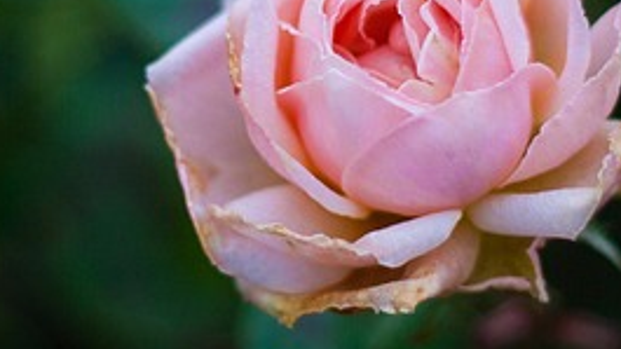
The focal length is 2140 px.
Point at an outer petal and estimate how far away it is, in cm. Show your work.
Location: (308, 240)
Edges: (207, 240), (446, 240)
Span in pixels = 446 - 207 = 239 px
Physical span ≈ 3.2 cm
Depth = focal length · physical span / span in pixels = 2140 · 3.2 / 239 = 28.7 cm
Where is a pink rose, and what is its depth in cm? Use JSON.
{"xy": [397, 94], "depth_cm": 28.7}
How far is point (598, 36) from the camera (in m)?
0.298
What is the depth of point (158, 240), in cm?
43.0
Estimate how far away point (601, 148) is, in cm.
29.3
